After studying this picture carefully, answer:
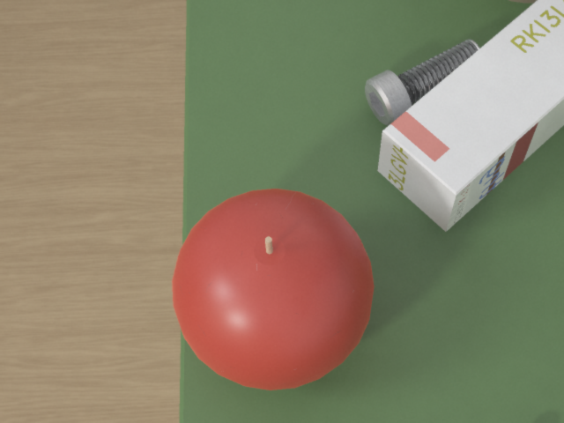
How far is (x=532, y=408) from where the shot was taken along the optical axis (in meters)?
0.429

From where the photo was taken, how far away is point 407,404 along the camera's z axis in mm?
431

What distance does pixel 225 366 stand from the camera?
15.46 inches

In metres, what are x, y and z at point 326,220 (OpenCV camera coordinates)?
(0.017, 0.004, 0.395)

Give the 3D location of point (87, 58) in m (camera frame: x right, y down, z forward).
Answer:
(-0.255, -0.200, 1.328)

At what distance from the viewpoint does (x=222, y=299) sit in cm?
38.0

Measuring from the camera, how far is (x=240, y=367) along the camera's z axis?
0.389m

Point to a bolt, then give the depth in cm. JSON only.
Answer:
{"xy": [412, 82], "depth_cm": 48.1}

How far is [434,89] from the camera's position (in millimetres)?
455

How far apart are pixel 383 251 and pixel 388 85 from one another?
7.8cm

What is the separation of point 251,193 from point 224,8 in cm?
15.5

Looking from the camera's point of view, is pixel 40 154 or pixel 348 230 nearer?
pixel 348 230

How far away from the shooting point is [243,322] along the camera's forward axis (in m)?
0.378

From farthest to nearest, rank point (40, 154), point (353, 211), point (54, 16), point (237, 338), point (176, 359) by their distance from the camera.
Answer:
point (54, 16) > point (40, 154) > point (176, 359) > point (353, 211) > point (237, 338)

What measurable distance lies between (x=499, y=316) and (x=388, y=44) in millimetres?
152

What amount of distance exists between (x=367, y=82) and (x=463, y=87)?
4.8 centimetres

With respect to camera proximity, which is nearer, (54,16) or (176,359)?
(176,359)

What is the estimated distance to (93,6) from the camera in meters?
1.365
